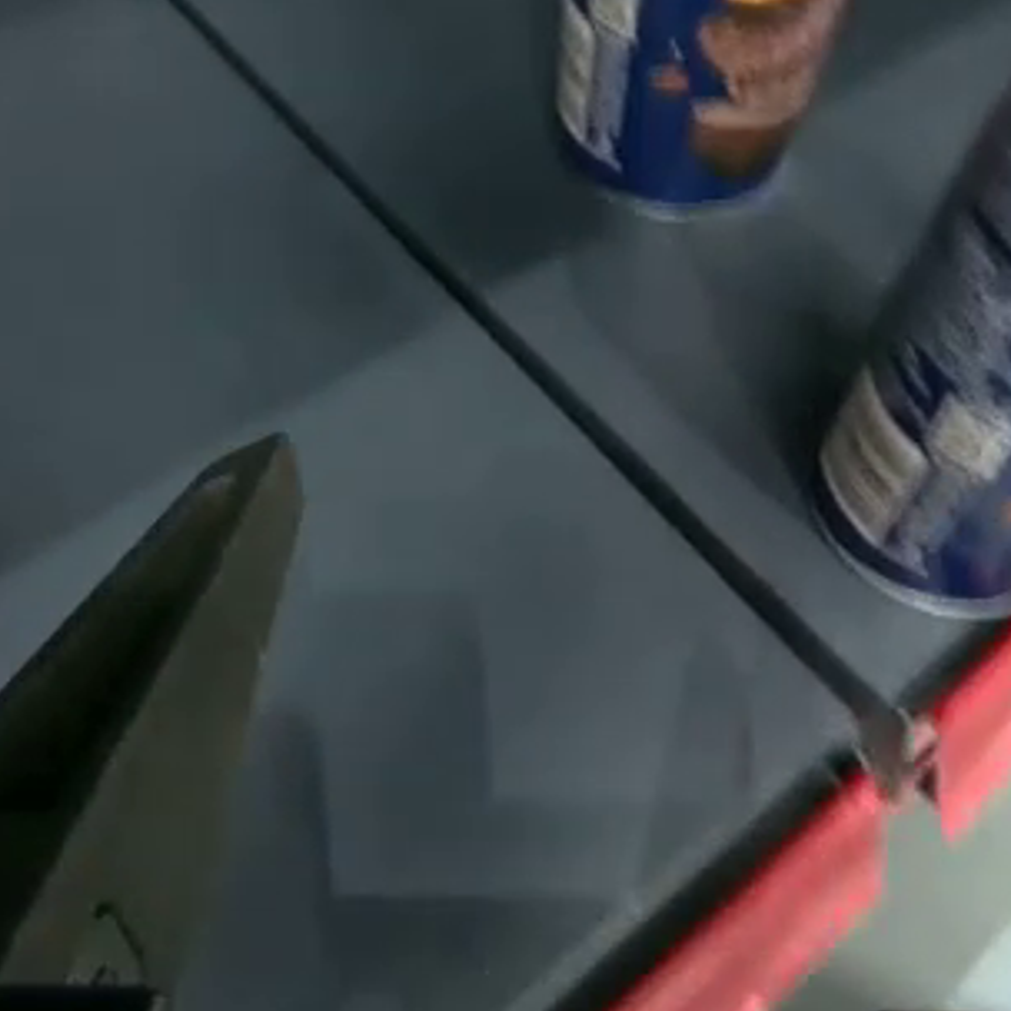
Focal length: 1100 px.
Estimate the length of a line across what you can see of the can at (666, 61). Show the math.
True span ≈ 6.5 cm
Opposite edges: (560, 61), (823, 61)
Apparent span = 823 − 560 = 263 px
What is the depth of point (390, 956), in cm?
19.2
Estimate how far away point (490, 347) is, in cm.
26.4
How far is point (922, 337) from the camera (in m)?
0.20
